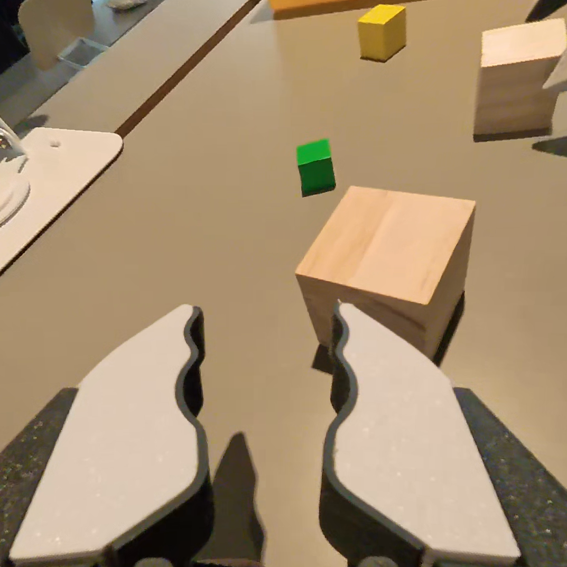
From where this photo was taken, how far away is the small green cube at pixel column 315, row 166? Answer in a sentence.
In camera coordinates, the small green cube at pixel column 315, row 166 has a depth of 0.265 m.
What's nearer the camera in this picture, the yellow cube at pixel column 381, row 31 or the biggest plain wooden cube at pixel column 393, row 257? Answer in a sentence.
Between the biggest plain wooden cube at pixel column 393, row 257 and the yellow cube at pixel column 381, row 31, the nearer to the camera turns out to be the biggest plain wooden cube.
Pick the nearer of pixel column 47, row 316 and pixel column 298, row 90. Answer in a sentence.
From the camera's viewpoint, the closer of pixel column 47, row 316 and pixel column 298, row 90 is pixel column 47, row 316.
